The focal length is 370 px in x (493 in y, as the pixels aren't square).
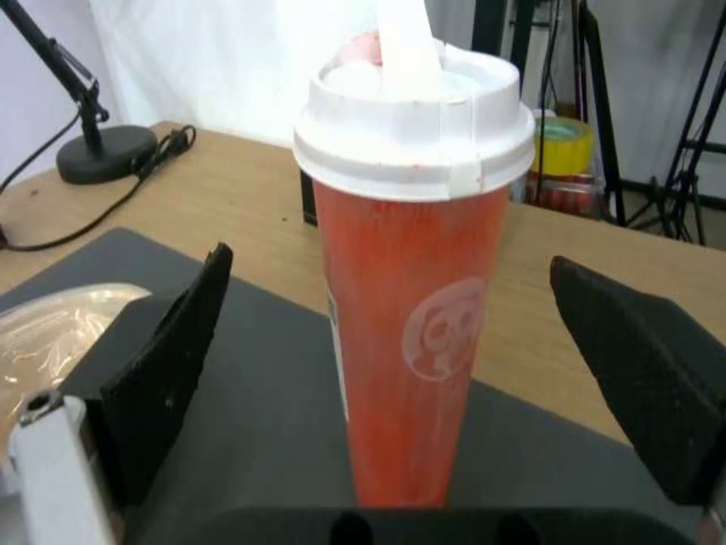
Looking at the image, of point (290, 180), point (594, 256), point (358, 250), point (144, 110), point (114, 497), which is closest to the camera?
point (114, 497)

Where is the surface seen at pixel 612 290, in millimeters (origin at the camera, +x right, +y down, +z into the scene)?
(65, 3, 95)

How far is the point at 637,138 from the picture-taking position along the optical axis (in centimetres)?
212.6

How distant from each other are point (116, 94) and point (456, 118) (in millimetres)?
969

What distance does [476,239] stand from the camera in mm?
117

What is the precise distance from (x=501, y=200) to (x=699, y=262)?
41.9 cm

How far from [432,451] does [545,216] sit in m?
0.375

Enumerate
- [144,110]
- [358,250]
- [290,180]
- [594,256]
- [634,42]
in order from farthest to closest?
[634,42]
[144,110]
[290,180]
[594,256]
[358,250]

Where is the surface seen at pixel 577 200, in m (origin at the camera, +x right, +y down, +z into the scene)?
(0.373, -0.094, 0.638)

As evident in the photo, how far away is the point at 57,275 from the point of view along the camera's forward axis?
15.50 inches

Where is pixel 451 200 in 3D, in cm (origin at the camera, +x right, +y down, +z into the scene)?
(2.5, -1.5, 10.6)

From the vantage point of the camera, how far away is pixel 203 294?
0.102m

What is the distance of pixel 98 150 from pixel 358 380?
629mm

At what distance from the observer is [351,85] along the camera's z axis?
12.6cm

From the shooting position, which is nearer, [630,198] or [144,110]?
[144,110]

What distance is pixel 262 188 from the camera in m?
0.537

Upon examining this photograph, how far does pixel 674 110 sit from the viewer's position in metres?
1.986

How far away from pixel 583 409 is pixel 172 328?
0.284 metres

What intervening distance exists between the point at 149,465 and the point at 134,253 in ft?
1.332

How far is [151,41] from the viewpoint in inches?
27.93

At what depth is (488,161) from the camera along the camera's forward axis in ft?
0.340

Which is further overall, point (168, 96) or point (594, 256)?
point (168, 96)

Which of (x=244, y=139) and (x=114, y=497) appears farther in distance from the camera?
(x=244, y=139)
